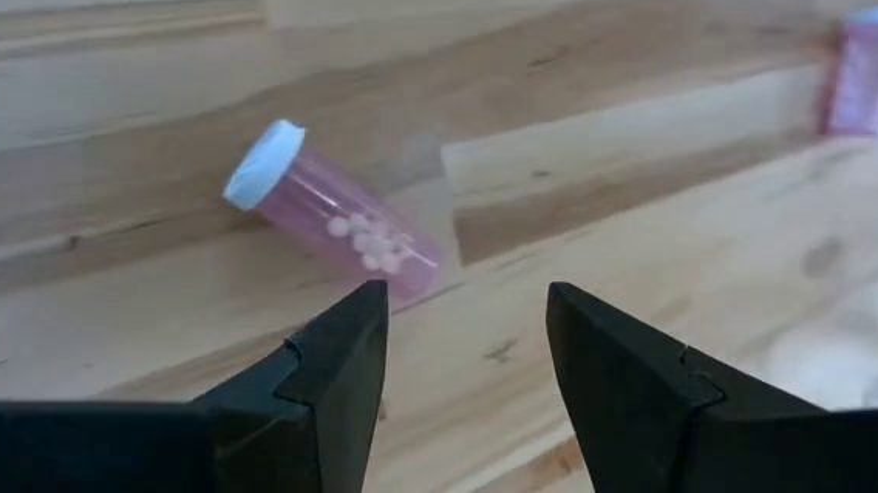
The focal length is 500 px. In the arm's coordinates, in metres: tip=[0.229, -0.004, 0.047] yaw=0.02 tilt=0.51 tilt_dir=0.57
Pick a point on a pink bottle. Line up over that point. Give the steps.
Pink bottle: at (333, 223)
Spot straight below the gripper: (381, 262)
Offset right in the image ≈ -0.018 m
Offset up in the image ≈ 0.013 m
Image right, in the arm's axes = (cos(yaw), sin(yaw)) = (cos(0.02), sin(0.02)) = (1.000, 0.020)
Image up, in the arm's axes = (-sin(yaw), cos(yaw)) = (-0.020, 1.000)
Move = offset right * image right + offset up * image up = -0.018 * (1.000, 0.020) + 0.013 * (-0.020, 1.000) = (-0.018, 0.013) m
Target = tip + move = (0.229, -0.004) + (-0.018, 0.013) = (0.211, 0.009) m
Distance to move = sqrt((-0.018)^2 + 0.013^2) = 0.022 m
Lined up before moving (within 0.02 m)? 0.022 >= 0.02, so no
